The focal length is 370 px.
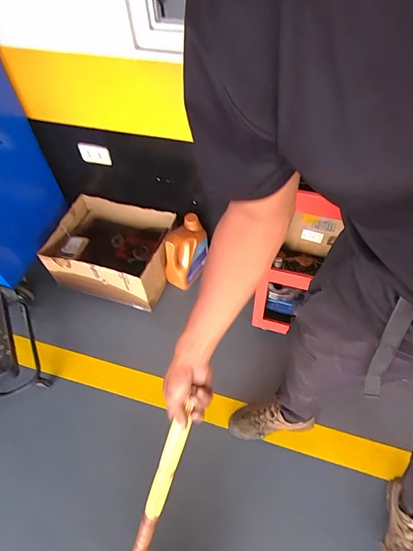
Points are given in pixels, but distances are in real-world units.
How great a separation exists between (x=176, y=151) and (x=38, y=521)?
149.8 cm

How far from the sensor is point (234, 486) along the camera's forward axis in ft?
3.99

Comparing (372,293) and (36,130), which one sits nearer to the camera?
(372,293)

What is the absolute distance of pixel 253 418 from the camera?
124.1 centimetres

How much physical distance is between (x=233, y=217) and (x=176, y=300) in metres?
1.16

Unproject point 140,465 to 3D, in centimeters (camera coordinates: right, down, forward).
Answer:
(-28.4, 82.1, 161.1)

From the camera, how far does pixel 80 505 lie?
147.6 cm

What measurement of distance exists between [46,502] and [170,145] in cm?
146.2

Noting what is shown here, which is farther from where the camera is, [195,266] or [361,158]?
[195,266]

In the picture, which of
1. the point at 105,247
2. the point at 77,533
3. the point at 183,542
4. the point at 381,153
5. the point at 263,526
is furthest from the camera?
the point at 105,247

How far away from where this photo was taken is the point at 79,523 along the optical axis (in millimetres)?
1439

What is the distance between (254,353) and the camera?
139.8cm

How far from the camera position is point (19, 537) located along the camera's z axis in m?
1.35

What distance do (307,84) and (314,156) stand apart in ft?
0.18

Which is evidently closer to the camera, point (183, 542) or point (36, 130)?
point (183, 542)

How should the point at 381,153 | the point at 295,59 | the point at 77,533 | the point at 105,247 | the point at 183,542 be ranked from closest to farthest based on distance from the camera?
1. the point at 295,59
2. the point at 381,153
3. the point at 183,542
4. the point at 77,533
5. the point at 105,247

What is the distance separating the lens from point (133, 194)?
1596 millimetres

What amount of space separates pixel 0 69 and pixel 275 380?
146.5 centimetres

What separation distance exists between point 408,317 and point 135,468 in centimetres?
147.0

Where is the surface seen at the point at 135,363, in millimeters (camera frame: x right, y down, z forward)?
(-290, 361, 1526)

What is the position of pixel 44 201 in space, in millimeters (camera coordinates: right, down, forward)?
(-706, -322, 1620)

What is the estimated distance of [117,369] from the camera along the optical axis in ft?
4.91

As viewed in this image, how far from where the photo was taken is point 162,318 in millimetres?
1606
